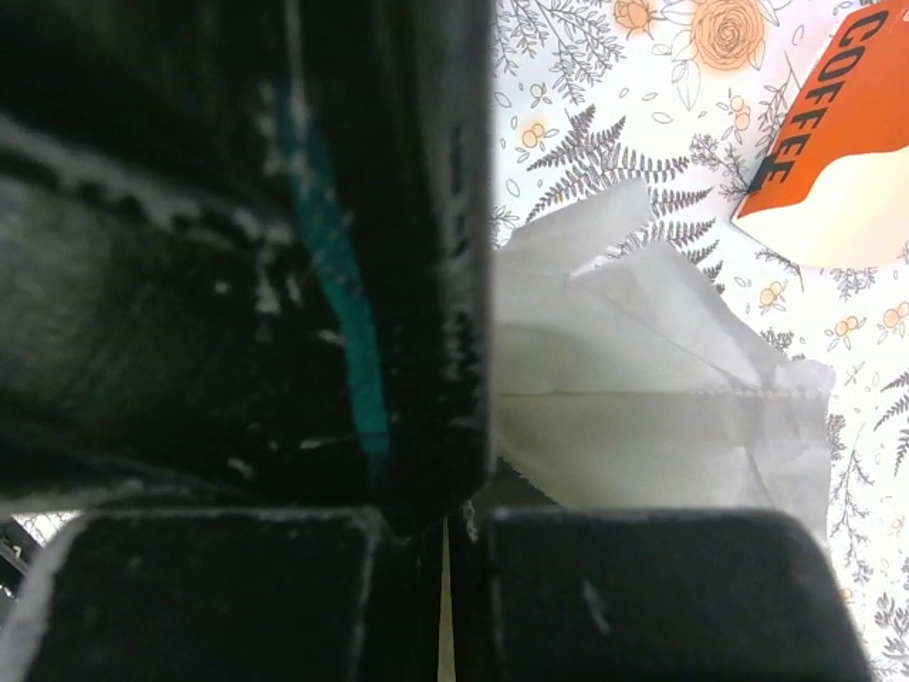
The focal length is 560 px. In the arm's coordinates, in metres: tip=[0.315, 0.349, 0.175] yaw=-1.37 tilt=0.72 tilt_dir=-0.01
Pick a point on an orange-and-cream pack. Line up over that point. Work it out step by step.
Orange-and-cream pack: at (825, 202)
Going straight down, the gripper lands at: (393, 322)
Offset right in the picture ≈ 0.227 m
Offset up in the picture ≈ 0.063 m
Picture right, in the arm's axes = (cos(yaw), sin(yaw)) = (cos(-1.37), sin(-1.37)) = (0.199, -0.980)
Picture up, in the arm's axes = (-sin(yaw), cos(yaw)) = (0.980, 0.199)
Move = offset right * picture right + offset up * picture up = 0.227 * (0.199, -0.980) + 0.063 * (0.980, 0.199) = (0.107, -0.210) m
New position = tip + move = (0.315, 0.349) + (0.107, -0.210) = (0.422, 0.139) m
Distance to move = sqrt(0.107^2 + (-0.210)^2) = 0.236 m
Lined up already (within 0.02 m)? 0.236 >= 0.02, so no
